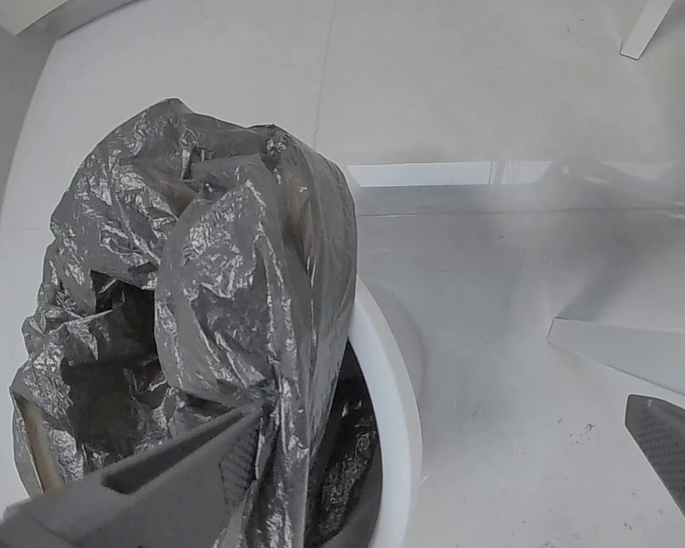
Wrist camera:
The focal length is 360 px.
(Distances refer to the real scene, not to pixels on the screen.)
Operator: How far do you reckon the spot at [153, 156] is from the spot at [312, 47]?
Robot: Close to 0.413 m.
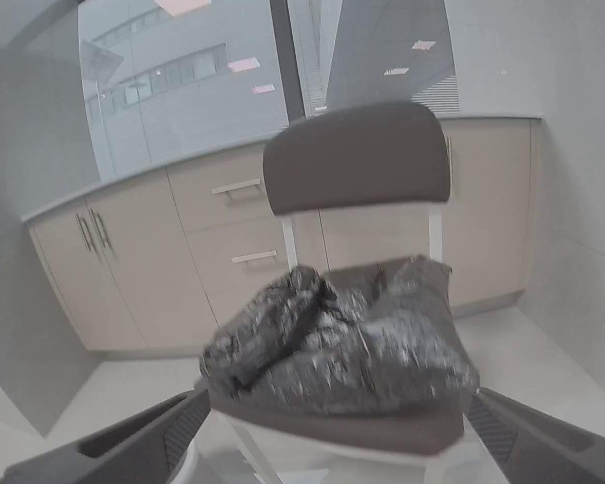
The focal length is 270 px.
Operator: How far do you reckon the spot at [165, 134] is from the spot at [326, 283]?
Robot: Close to 1.245 m.
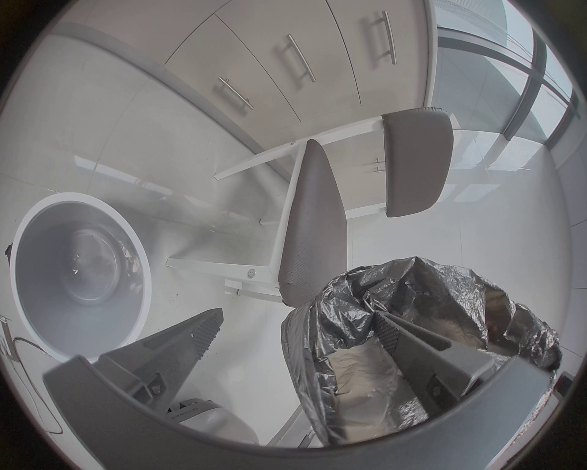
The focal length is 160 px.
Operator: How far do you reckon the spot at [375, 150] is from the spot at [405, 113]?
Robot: Close to 0.410 m.
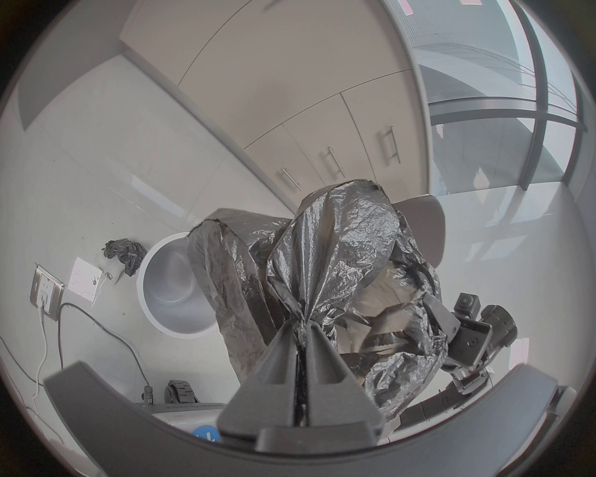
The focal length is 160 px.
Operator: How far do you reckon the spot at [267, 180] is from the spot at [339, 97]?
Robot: Close to 0.542 m.
